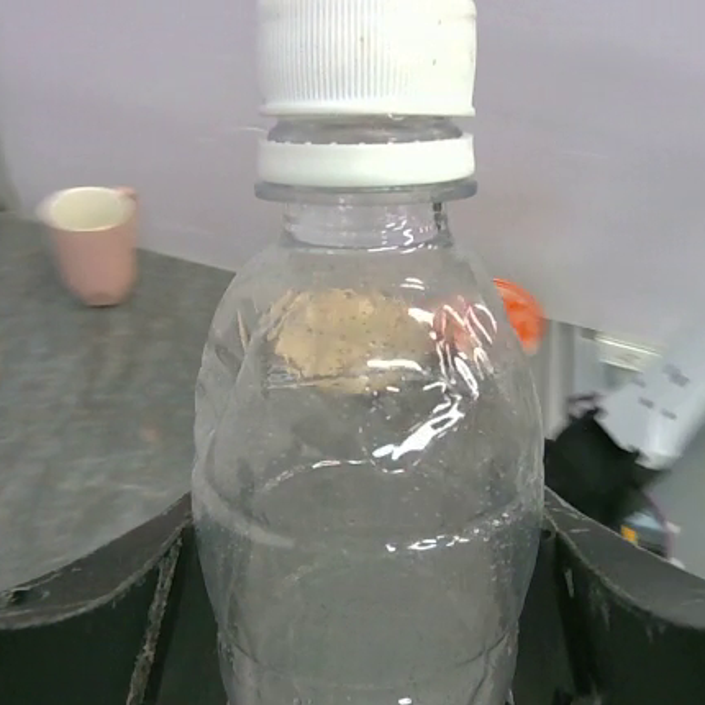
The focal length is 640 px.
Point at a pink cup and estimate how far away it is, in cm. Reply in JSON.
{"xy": [94, 241], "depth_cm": 64.9}
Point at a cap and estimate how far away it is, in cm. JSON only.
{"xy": [366, 58], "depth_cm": 7.6}
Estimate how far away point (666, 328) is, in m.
0.809
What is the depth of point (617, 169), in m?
0.677
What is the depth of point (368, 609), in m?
0.085
